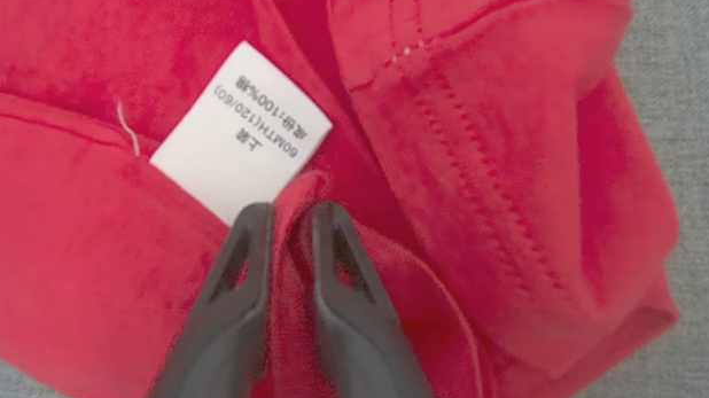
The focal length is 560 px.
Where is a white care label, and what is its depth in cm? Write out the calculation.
Pixel: (243, 141)
Edges: (197, 197), (290, 80)
Span in pixels = sqrt((290 - 197)**2 + (197 - 80)**2) = 149 px
Real span ~ 3.0 cm
Depth = focal length * real span / span in pixels = 560 * 3.0 / 149 = 11.3 cm
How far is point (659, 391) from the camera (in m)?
0.109
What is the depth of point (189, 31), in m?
0.127
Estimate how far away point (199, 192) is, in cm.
11.4
